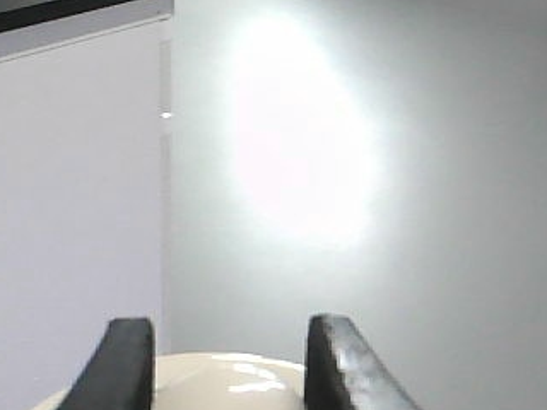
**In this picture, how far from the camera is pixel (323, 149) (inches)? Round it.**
Estimated at 94 inches.

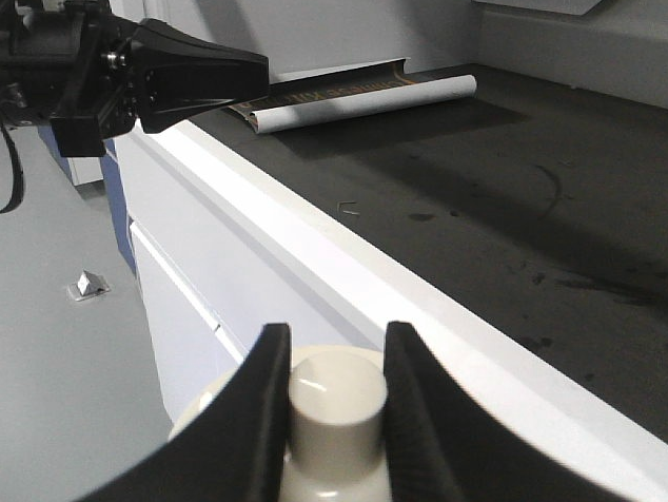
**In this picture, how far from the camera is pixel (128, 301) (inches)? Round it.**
Estimated at 72 inches.

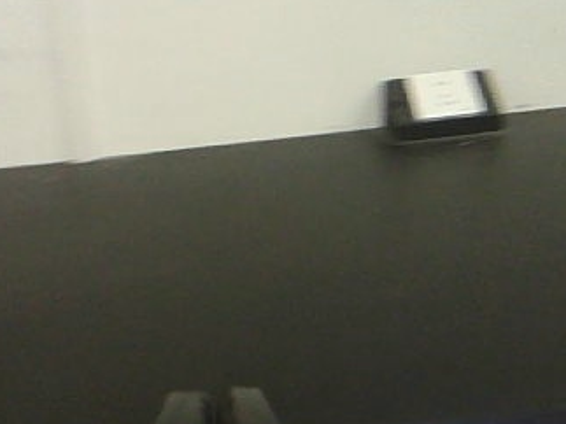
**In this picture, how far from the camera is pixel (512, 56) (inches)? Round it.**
Estimated at 48 inches.

